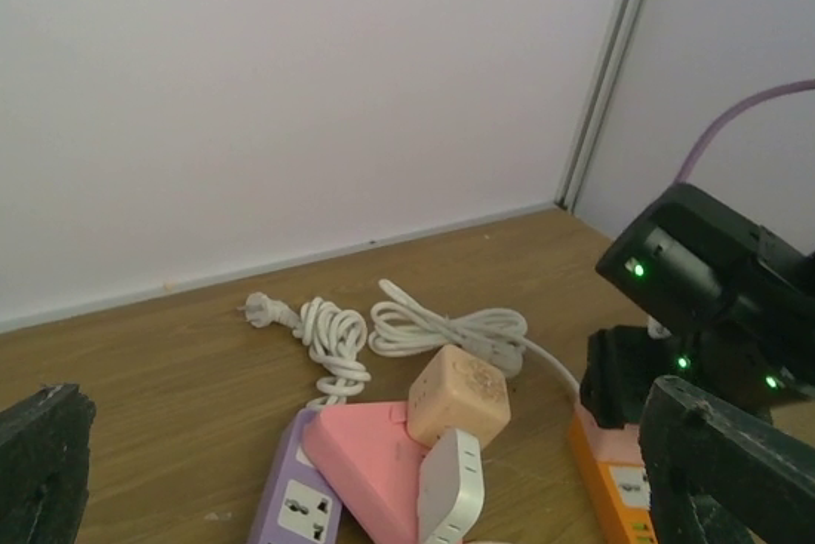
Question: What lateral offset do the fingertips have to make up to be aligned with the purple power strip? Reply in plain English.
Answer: My estimate is 0.040 m left.

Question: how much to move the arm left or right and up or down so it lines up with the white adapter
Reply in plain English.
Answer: 0.056 m right and 0.225 m down, then it's aligned.

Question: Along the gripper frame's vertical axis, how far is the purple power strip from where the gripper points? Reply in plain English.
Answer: 0.268 m down in the wrist view.

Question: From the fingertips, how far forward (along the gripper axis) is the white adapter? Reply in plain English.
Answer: About 0.180 m along the axis.

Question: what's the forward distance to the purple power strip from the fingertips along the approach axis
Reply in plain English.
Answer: About 0.185 m along the axis.

